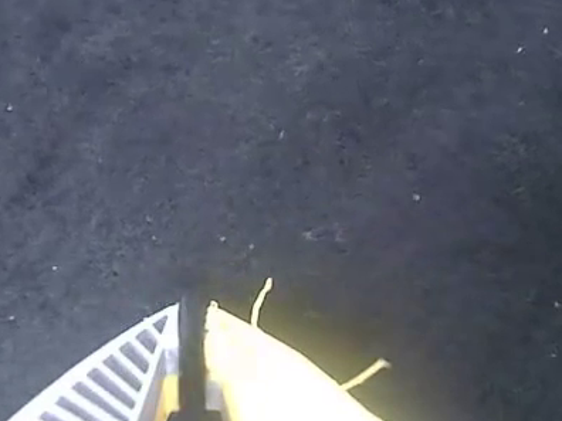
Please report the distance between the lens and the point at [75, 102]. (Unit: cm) 13.4cm
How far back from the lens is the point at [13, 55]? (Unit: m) 0.133m
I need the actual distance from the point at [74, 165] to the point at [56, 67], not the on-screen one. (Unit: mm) 20mm
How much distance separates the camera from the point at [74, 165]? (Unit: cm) 13.4cm
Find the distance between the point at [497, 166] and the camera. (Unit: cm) 14.4cm
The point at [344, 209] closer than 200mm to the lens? Yes
